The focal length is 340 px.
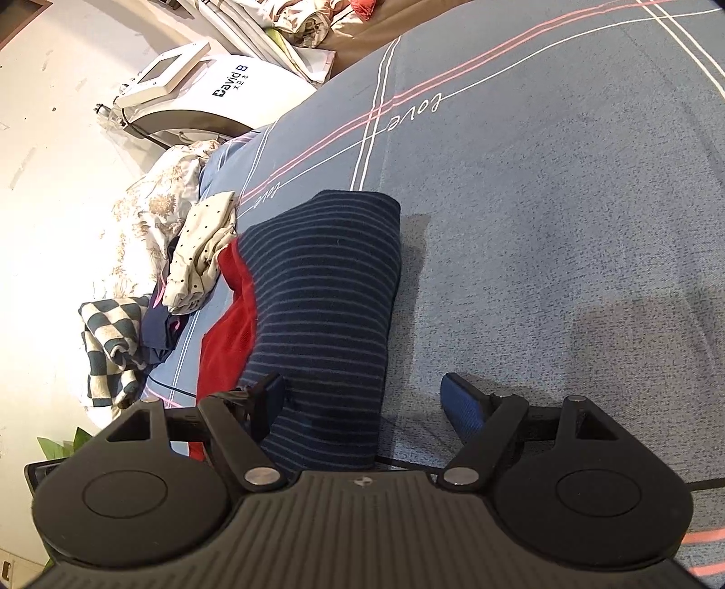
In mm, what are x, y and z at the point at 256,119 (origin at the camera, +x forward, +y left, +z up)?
(934, 351, 553)

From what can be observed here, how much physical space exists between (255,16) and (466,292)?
4.379 feet

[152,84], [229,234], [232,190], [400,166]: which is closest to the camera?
[400,166]

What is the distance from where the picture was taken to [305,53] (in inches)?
40.86

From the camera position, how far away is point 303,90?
1070mm

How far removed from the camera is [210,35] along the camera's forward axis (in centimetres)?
94.5

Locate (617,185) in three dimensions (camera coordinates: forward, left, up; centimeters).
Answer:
(12.7, -12.3, 5.3)

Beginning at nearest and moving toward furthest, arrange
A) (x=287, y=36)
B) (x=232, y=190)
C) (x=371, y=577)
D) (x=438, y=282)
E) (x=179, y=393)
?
(x=371, y=577), (x=438, y=282), (x=179, y=393), (x=232, y=190), (x=287, y=36)

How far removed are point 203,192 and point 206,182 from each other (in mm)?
33

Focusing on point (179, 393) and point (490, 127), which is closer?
point (490, 127)

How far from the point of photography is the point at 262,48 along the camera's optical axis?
3.234 ft

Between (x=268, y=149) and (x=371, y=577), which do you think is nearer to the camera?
(x=371, y=577)

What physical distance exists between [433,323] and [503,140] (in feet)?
0.421

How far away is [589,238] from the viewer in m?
0.131

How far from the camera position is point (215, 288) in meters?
0.482

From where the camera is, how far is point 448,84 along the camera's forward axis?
261 mm

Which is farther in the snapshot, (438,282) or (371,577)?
(438,282)

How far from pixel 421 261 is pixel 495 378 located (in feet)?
0.288

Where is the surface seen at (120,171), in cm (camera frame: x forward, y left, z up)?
(95.1, 91.8, 45.2)

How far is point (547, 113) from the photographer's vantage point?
17.2 cm

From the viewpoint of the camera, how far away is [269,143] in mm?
576

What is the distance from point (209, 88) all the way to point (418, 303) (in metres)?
1.138

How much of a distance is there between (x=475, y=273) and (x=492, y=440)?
0.384 feet
